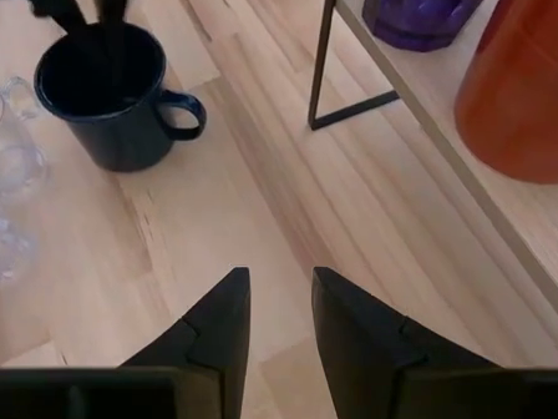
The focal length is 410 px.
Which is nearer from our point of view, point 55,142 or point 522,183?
point 522,183

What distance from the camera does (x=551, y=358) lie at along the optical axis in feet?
1.027

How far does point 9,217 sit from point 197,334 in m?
0.359

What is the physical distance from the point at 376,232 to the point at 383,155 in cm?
7.8

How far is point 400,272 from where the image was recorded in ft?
1.103

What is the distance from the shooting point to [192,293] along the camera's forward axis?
32.1 cm

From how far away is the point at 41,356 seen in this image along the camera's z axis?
296 mm

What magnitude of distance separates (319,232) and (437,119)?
0.497ft

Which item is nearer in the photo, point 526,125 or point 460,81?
point 526,125

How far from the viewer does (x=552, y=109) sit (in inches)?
6.43

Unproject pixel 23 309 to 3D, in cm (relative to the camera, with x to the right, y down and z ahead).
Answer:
(-20.6, 8.1, 31.0)

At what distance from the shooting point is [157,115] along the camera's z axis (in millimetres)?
322

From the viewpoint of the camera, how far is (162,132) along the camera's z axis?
342mm

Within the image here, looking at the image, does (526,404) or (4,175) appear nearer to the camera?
(526,404)

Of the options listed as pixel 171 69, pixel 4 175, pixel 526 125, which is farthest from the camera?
pixel 171 69

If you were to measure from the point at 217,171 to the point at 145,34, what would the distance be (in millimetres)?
127

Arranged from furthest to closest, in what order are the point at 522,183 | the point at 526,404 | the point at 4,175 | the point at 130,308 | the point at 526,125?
the point at 4,175 → the point at 130,308 → the point at 522,183 → the point at 526,125 → the point at 526,404

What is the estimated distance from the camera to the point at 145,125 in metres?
0.315

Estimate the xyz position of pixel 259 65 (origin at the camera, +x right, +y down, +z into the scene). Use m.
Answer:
(-0.021, -0.151, 0.425)

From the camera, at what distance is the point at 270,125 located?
0.393 metres

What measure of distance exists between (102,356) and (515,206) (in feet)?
0.945

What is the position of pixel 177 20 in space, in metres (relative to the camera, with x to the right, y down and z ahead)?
(-0.115, -0.213, 0.452)

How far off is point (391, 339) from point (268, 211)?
288 millimetres
